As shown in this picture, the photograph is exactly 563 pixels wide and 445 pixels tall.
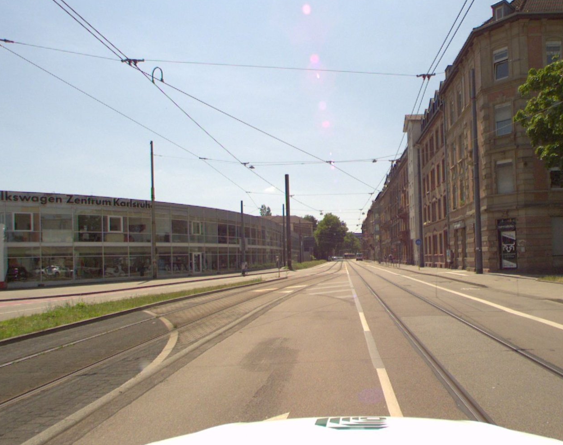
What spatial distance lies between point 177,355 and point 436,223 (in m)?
38.6

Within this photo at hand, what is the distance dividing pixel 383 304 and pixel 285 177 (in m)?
47.8

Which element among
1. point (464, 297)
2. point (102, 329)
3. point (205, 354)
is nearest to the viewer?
point (205, 354)

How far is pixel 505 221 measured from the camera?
26.3 metres

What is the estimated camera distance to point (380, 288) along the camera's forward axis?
64.1ft

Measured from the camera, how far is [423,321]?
934 cm

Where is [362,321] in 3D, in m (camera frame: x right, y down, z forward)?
(1.92, 2.27, 9.90)

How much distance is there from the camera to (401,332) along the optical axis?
8325mm

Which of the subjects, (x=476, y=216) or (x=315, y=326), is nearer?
(x=315, y=326)

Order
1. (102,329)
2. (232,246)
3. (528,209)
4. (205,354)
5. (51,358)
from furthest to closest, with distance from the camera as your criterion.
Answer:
(232,246) > (528,209) > (102,329) > (51,358) > (205,354)

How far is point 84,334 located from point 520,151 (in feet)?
81.0

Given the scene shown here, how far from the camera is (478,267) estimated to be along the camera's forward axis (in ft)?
84.0

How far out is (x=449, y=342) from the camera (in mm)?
7079

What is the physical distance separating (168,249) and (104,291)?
1624 centimetres

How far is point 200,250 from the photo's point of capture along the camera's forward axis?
49.2 m

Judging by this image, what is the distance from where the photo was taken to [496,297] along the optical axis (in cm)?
1376

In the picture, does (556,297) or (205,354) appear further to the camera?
(556,297)

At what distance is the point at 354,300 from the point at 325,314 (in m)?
3.62

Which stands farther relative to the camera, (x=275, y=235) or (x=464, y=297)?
(x=275, y=235)

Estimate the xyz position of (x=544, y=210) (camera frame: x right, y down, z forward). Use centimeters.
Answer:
(1575, -76, 2416)

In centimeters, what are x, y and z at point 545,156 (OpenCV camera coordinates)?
(1159, -285, 1780)

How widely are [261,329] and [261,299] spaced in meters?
6.74

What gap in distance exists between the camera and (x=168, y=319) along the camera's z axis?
38.7 feet
